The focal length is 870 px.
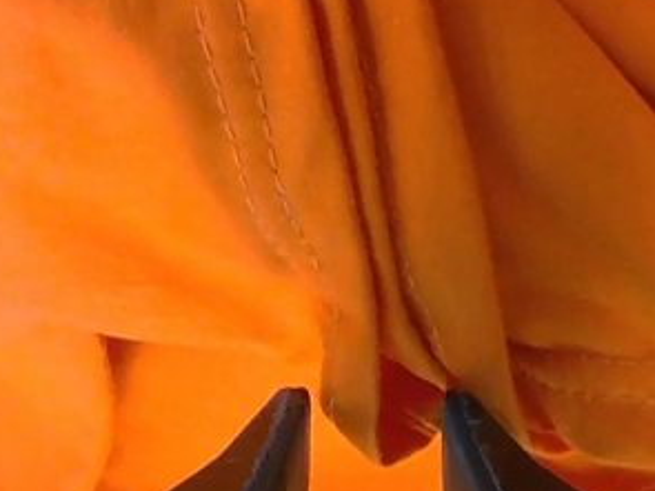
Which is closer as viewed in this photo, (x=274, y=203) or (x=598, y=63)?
(x=598, y=63)

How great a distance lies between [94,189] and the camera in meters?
0.139

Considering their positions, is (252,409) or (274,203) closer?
(274,203)

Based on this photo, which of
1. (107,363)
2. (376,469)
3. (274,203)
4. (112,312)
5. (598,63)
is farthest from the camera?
(107,363)

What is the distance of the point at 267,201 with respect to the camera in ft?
0.417

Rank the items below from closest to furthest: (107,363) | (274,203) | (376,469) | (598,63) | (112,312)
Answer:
(598,63), (274,203), (112,312), (376,469), (107,363)

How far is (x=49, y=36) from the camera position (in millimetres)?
123

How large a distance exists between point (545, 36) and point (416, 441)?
7.3 cm

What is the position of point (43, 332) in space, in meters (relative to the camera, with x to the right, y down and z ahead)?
(-0.069, 0.021, 0.215)

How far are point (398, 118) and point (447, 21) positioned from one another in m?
0.014

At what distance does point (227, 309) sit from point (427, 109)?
6.5cm

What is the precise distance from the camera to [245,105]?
0.120 meters

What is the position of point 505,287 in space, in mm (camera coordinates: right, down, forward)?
(26, 6, 126)

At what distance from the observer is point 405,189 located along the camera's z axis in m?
0.119

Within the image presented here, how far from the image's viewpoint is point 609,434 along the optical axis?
124 mm

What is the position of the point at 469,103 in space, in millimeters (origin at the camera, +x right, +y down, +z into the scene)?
(19, -19, 115)

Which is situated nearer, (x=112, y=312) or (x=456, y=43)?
(x=456, y=43)

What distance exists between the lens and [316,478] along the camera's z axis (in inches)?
7.78

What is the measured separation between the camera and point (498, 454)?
4.30 inches

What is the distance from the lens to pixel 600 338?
121 millimetres

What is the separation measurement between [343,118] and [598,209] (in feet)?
0.117

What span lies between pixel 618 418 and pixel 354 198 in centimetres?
4.9

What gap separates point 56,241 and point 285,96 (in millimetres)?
55
